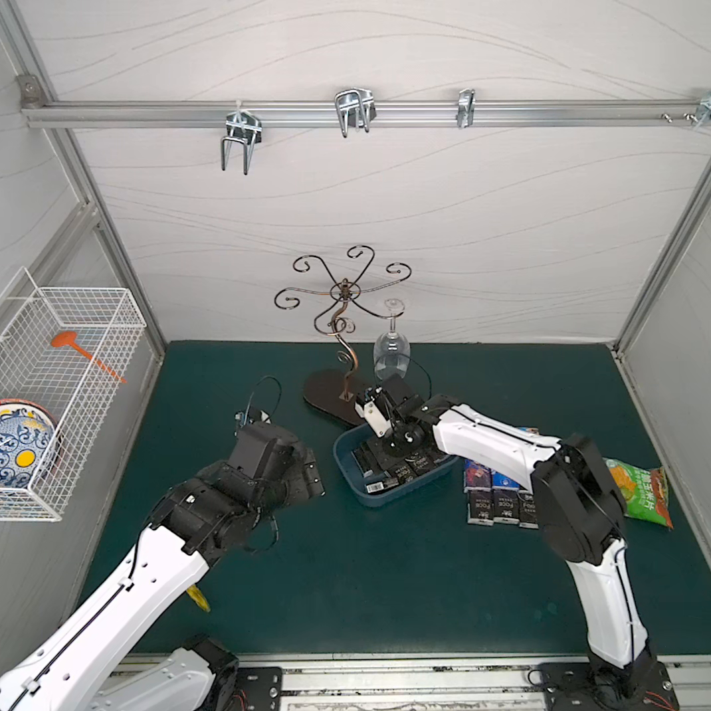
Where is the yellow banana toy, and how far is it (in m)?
(193, 592), 0.801 m
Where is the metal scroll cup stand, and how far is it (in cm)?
(335, 320), 95.9 cm
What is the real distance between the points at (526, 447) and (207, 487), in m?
0.374
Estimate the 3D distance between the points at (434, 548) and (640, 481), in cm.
41.7
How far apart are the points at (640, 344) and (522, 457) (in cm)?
83.4
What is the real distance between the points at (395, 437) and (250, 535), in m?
0.325
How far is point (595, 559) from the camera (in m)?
0.564
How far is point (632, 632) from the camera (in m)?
0.639
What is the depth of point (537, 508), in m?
0.561
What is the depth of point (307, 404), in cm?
111.1
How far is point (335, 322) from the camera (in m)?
0.962
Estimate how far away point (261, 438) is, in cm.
55.2
